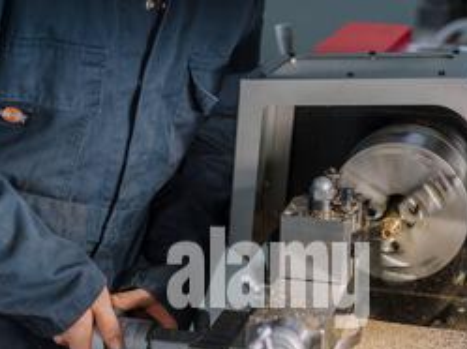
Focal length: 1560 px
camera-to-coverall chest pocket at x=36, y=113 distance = 1.65 metres
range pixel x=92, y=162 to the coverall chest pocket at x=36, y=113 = 0.08 metres
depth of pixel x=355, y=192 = 1.54 metres
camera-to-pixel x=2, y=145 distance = 1.67 metres
